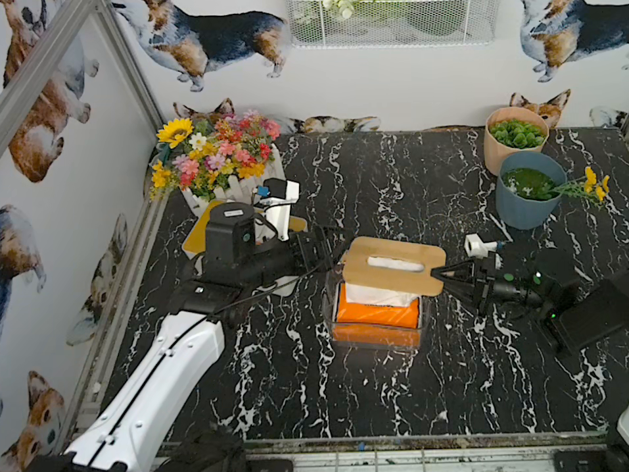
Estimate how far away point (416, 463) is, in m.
0.781
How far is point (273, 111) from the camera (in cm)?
120.5
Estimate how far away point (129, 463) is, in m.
0.416
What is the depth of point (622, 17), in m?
1.050
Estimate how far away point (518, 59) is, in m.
1.112
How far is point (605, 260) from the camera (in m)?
1.005
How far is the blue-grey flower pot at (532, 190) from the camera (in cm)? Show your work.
Edges: (532, 153), (532, 228)
Real span ≈ 15.8 cm
Span in pixels = 228 − 153 = 75 px
Focal length ≈ 490 px
Depth = focal length × real span ÷ span in pixels = 490 × 15.8 ÷ 75 = 103.2 cm
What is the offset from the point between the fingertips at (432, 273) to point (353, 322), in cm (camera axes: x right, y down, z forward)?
-13.4, 9.0, 2.0
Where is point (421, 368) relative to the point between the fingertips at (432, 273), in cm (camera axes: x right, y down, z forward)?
-1.5, 17.7, 3.9
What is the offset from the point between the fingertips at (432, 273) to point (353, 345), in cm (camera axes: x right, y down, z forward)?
-13.6, 14.5, 6.3
